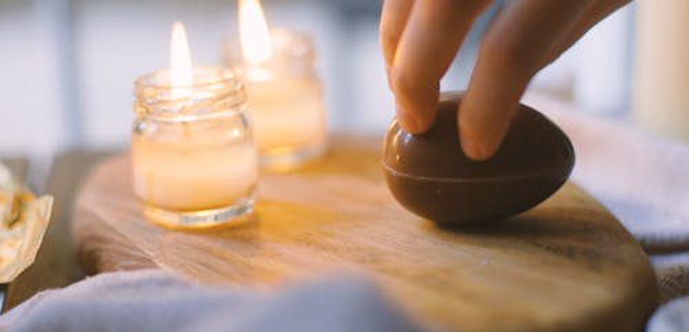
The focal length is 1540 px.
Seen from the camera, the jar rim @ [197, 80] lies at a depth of 0.558 m.
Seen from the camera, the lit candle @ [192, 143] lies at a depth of 0.538 m.
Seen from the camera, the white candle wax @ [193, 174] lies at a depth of 0.537 m.
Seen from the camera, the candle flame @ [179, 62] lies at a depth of 0.556 m.
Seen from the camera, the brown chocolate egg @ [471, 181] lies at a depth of 0.487 m.
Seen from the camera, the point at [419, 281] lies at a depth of 0.462 m.
